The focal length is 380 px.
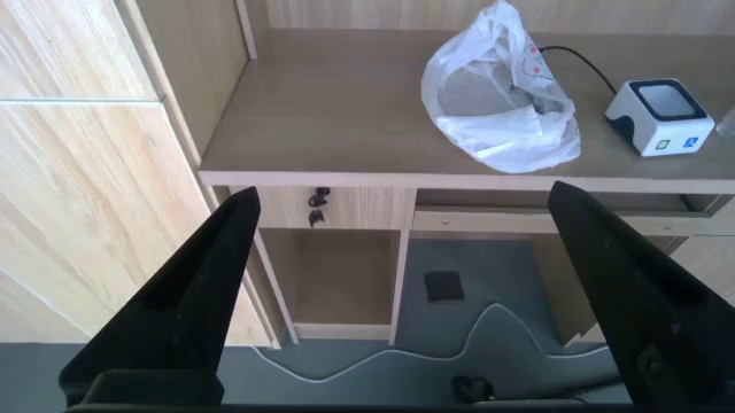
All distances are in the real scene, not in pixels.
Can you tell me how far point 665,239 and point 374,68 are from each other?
622mm

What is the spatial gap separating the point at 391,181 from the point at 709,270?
69.7 cm

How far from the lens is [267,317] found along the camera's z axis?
0.861m

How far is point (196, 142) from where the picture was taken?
1.717ft

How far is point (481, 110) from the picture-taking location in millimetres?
623

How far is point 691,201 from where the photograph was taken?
2.058 feet

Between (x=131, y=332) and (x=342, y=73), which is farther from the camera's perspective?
(x=342, y=73)

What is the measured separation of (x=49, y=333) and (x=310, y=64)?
2.873 feet

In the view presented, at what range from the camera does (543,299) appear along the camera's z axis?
1123 millimetres

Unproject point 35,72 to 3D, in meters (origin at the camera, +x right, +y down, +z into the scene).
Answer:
(-0.367, -0.159, 0.425)

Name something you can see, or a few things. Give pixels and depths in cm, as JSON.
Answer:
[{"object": "open white plastic shopping bag", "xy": [500, 98], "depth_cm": 65.1}, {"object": "white barcode scanner", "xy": [660, 116], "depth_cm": 53.9}]

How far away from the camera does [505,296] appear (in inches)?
44.29

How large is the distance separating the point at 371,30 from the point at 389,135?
0.341m

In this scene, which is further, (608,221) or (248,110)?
(248,110)

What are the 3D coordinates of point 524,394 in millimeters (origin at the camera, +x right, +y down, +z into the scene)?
(413, 466, 986)

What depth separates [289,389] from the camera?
0.962 metres

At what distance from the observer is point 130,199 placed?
22.41 inches

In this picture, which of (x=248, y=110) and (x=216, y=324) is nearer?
(x=216, y=324)
